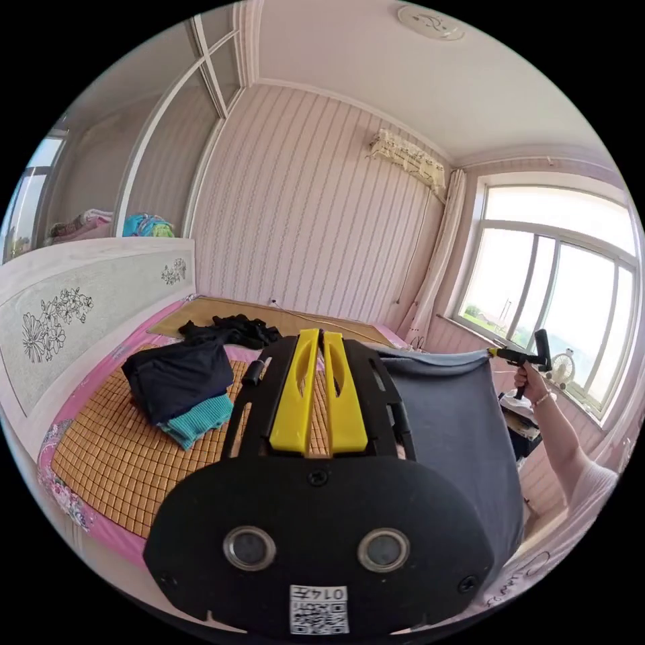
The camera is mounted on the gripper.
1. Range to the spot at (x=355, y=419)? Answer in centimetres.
About 7 cm.
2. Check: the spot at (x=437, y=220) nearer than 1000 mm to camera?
No.
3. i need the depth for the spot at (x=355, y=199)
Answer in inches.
About 64 in.
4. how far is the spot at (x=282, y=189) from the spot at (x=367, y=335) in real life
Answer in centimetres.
About 163 cm.
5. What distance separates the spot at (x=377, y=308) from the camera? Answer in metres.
About 2.22 m.
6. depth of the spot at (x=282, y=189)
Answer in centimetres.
About 146 cm.
